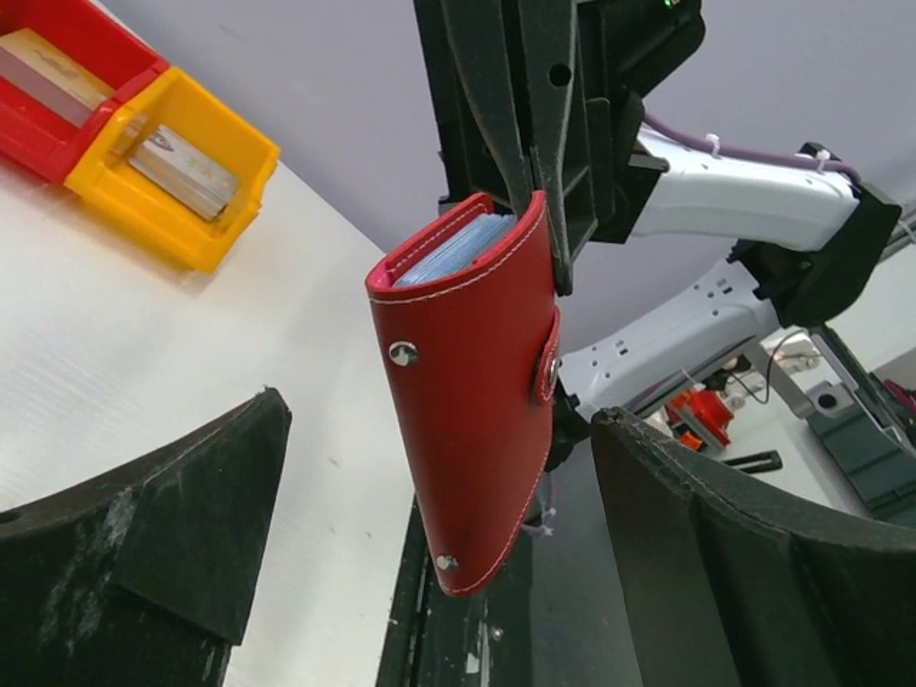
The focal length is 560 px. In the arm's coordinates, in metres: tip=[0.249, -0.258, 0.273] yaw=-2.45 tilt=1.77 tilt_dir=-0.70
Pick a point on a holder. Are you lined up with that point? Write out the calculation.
Holder: pixel (473, 388)
Spot straight below the gripper: (437, 421)
Error right in the image ≈ -0.001 m
Error up in the image ≈ -0.002 m
Image right, in the arm's axes = (cos(yaw), sin(yaw)) = (cos(-2.45), sin(-2.45)) = (-0.770, -0.638)
Image up, in the arm's axes = (-sin(yaw), cos(yaw)) = (0.638, -0.770)
Move = error right · image right + error up · image up = -0.001 · (-0.770, -0.638) + (-0.002) · (0.638, -0.770) = (-0.001, 0.002) m
Goal = tip + move = (0.249, -0.258) + (-0.001, 0.002) = (0.248, -0.256) m
Distance to move = √((-0.001)² + 0.002²) = 0.002 m
Lined up (within 0.02 m)? 0.002 < 0.02, so yes
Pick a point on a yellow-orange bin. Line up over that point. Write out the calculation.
Yellow-orange bin: pixel (155, 215)
Spot straight below the gripper: (437, 421)
Error right in the image ≈ -0.136 m
Error up in the image ≈ 0.315 m
Image right, in the arm's axes = (cos(yaw), sin(yaw)) = (cos(-2.45), sin(-2.45)) = (-0.770, -0.638)
Image up, in the arm's axes = (-sin(yaw), cos(yaw)) = (0.638, -0.770)
Move = error right · image right + error up · image up = -0.136 · (-0.770, -0.638) + 0.315 · (0.638, -0.770) = (0.306, -0.156) m
Goal = tip + move = (0.249, -0.258) + (0.306, -0.156) = (0.555, -0.414) m
Distance to move = √(0.306² + (-0.156)²) = 0.343 m
Lined up to begin with (within 0.02 m)? 0.343 ≥ 0.02, so no
